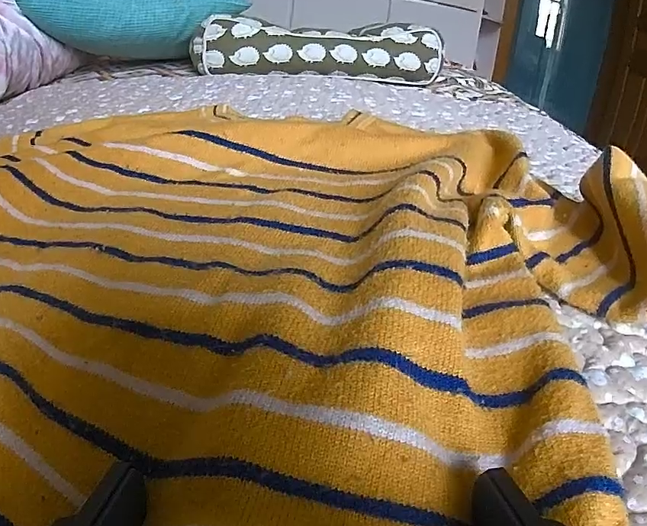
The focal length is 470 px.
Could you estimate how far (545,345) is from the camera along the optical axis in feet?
0.491

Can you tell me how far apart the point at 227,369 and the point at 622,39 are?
342.2 centimetres

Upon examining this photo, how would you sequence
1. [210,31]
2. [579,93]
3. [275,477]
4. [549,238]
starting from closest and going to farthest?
[275,477], [549,238], [210,31], [579,93]

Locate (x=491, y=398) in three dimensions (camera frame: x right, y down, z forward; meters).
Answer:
(0.053, 0.040, 0.135)

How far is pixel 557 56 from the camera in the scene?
2772mm

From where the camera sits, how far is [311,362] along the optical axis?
0.132m

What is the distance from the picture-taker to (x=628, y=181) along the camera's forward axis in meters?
0.234

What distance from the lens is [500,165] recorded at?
28.7 cm

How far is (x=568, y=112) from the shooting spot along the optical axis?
2.977 metres

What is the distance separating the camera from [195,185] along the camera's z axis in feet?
0.846

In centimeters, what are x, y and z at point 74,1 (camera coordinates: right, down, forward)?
(-41.7, -47.6, 64.1)

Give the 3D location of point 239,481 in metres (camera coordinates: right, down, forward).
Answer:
(-0.020, 0.051, 0.100)

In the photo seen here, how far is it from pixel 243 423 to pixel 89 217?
161 mm

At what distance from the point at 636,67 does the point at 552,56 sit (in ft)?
2.080

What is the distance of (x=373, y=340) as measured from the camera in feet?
0.443

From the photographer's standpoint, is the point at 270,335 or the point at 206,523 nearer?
the point at 206,523

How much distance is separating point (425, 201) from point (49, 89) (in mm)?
696

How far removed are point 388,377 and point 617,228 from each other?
0.186 meters

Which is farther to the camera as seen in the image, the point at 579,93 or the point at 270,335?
the point at 579,93

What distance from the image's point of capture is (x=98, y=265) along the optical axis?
0.180m

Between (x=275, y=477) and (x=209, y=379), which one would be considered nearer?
(x=275, y=477)

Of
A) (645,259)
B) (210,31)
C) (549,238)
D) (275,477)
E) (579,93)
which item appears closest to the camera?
(275,477)

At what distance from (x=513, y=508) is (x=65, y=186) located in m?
0.269
